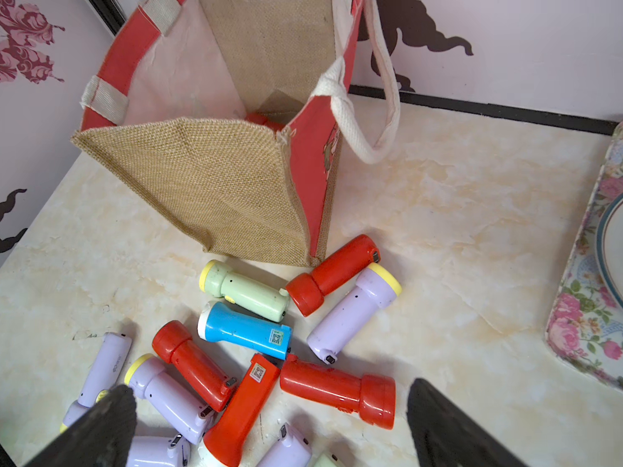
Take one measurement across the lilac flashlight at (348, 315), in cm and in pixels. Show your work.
Actual span ≈ 12.0 cm
Opposite edges: (314, 352), (389, 273)
Apparent span = sqrt((389 - 314)^2 + (352 - 273)^2) = 109 px
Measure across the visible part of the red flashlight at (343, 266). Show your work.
Actual span ≈ 11.9 cm
Opposite edges: (294, 301), (375, 244)
Apparent span = sqrt((375 - 294)^2 + (301 - 244)^2) = 99 px
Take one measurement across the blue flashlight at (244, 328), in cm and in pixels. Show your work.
Actual span ≈ 11.6 cm
Opposite edges: (199, 318), (290, 340)
Apparent span = sqrt((290 - 199)^2 + (340 - 318)^2) = 94 px
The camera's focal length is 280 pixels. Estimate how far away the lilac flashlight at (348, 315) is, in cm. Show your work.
Depth = focal length * actual span / apparent span = 280 * 12.0 / 109 = 30.8 cm
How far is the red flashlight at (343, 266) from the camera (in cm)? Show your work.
Depth = focal length * actual span / apparent span = 280 * 11.9 / 99 = 33.7 cm
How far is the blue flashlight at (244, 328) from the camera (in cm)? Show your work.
Depth = focal length * actual span / apparent span = 280 * 11.6 / 94 = 34.6 cm
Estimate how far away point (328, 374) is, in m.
0.308
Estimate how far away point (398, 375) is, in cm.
31.8
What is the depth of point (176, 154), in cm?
22.9
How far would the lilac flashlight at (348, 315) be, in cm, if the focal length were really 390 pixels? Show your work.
Depth = focal length * actual span / apparent span = 390 * 12.0 / 109 = 42.9 cm
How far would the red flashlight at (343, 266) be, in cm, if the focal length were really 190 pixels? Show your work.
Depth = focal length * actual span / apparent span = 190 * 11.9 / 99 = 22.8 cm
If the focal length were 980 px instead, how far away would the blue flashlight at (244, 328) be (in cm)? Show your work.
Depth = focal length * actual span / apparent span = 980 * 11.6 / 94 = 120.9 cm
